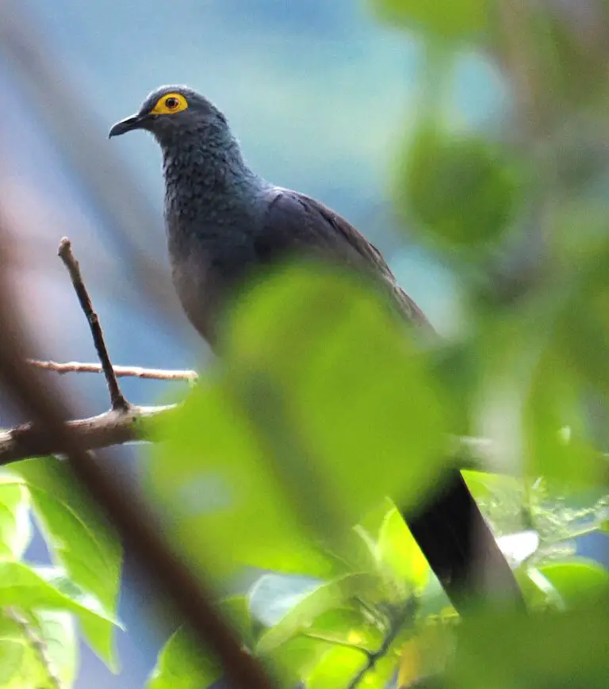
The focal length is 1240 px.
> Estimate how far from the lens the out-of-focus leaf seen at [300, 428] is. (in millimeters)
335 millimeters.
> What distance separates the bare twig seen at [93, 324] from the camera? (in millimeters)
705 millimeters.
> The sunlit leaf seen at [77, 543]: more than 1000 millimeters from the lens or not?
No.
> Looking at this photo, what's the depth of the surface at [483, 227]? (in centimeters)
35.8 centimeters.
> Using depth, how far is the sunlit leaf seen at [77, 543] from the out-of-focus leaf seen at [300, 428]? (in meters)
0.289 meters.
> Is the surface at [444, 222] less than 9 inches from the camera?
No.
